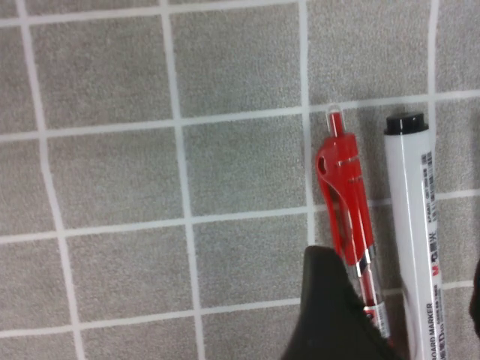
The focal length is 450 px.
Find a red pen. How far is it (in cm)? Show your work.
Position in the image: (345, 198)
Edge pixels: (331, 228), (371, 221)
Apparent size = sqrt((371 - 331)^2 + (228 - 221)^2) = 41 px
Real size ≈ 1.5 cm
Depth = focal length * real size / apparent size = 450 * 1.5 / 41 = 16.5 cm
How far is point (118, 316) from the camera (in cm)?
18.0
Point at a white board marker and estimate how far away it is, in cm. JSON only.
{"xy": [416, 217], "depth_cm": 16.6}
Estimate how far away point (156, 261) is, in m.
0.176
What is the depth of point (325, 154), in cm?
16.6
